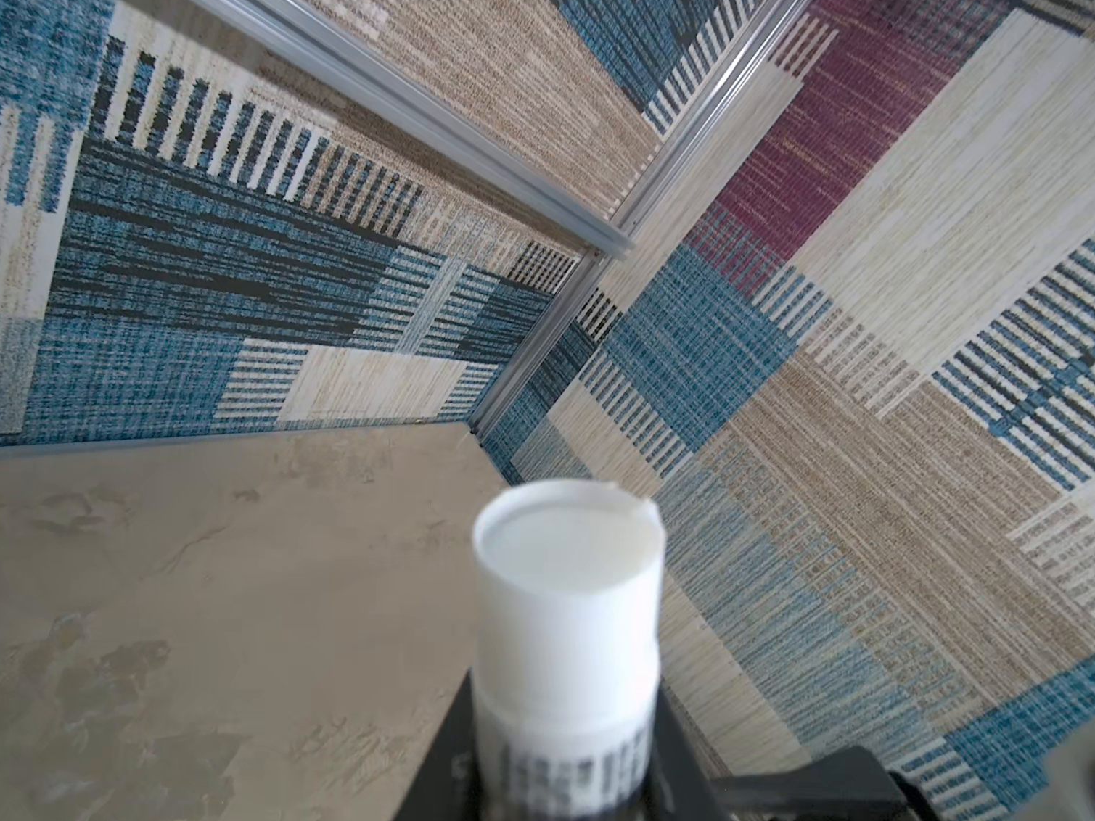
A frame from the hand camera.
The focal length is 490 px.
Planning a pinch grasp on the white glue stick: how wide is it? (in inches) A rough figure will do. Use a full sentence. The real-world width of the white glue stick is close to 1 inch.
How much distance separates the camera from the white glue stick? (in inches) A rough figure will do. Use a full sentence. In camera coordinates, the white glue stick has a depth of 2 inches.
